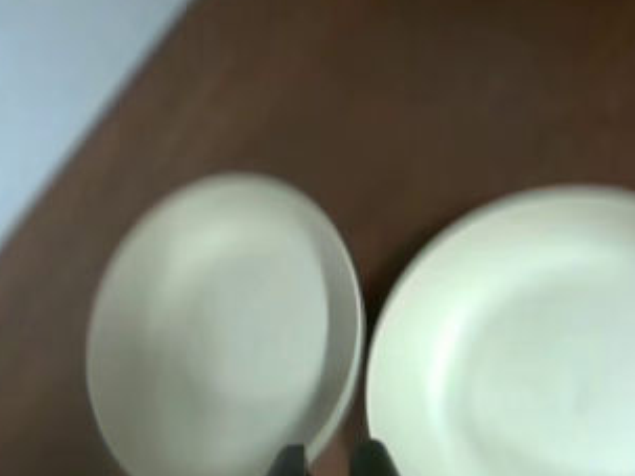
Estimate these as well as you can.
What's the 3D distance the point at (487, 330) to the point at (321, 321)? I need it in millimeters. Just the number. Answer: 109
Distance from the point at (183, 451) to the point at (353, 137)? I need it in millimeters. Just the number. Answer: 239
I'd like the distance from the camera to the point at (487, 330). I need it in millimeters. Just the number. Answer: 390
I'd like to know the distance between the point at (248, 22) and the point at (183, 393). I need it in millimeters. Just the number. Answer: 295
